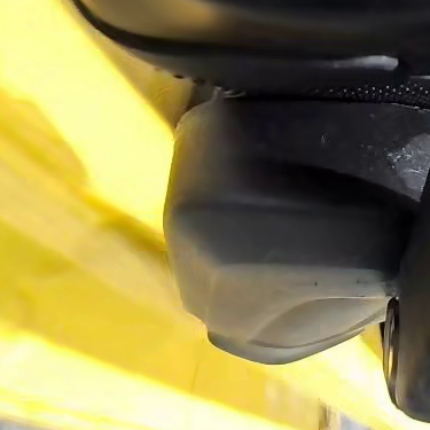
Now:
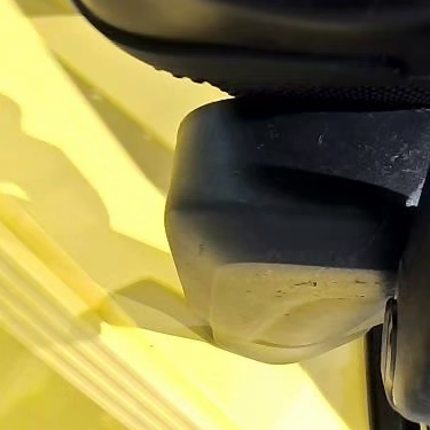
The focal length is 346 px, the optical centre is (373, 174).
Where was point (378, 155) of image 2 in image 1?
moved
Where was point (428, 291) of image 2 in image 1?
on the gripper
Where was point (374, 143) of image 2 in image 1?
moved
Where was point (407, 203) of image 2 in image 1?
moved
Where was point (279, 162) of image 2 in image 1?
moved
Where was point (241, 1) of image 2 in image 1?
on the gripper
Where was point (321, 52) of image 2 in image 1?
on the gripper
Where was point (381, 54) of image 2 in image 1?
on the gripper
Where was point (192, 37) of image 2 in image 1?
on the gripper
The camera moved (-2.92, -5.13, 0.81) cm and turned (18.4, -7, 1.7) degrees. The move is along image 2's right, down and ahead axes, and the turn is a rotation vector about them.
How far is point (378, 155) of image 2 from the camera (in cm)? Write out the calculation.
Match in image 1: it moved, so can't triangulate
Estimated depth ≈ 8.5 cm
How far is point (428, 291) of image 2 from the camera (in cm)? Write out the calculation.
Match in image 1: it moves with the camera, so can't triangulate
Estimated depth ≈ 8.1 cm
